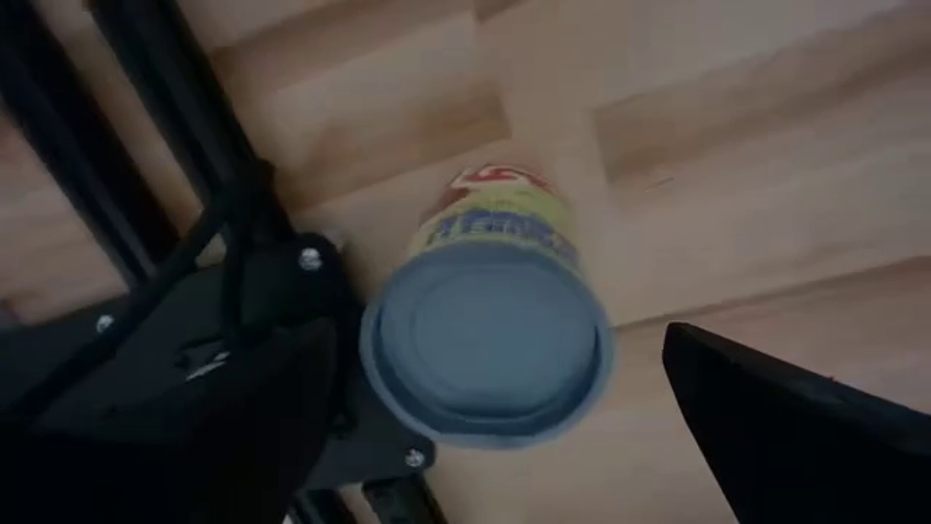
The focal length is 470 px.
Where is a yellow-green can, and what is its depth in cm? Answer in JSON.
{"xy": [488, 342], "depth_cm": 12.7}
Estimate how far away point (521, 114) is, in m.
0.18
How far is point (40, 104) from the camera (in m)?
0.19
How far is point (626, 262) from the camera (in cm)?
19.8
